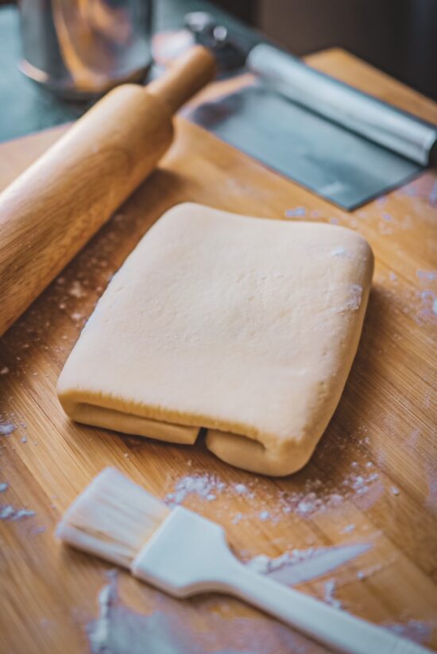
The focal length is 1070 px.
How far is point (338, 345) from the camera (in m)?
0.47
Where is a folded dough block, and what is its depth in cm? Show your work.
Location: (225, 337)
Edges: (60, 396), (370, 282)
Size in pixels = sqrt((370 - 60)^2 + (396 - 282)^2) = 330 px
Actual size ≈ 14.6 cm
Distance from the camera = focal length * actual size / size in pixels = 1070 * 14.6 / 330 = 47.3 cm
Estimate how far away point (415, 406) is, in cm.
48.8
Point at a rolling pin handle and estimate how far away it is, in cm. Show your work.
Location: (184, 77)
Edges: (160, 98), (211, 53)
Size in pixels = sqrt((211 - 160)^2 + (98 - 53)^2) = 68 px
Actual size ≈ 4.2 cm
Distance from the camera = focal length * actual size / size in pixels = 1070 * 4.2 / 68 = 66.1 cm
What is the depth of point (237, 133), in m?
0.67
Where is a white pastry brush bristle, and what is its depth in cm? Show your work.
Location: (112, 518)
Edges: (56, 532), (164, 505)
Size in pixels = sqrt((164 - 56)^2 + (532 - 505)^2) = 111 px
Actual size ≈ 4.4 cm
Distance from the camera = focal length * actual size / size in pixels = 1070 * 4.4 / 111 = 42.4 cm
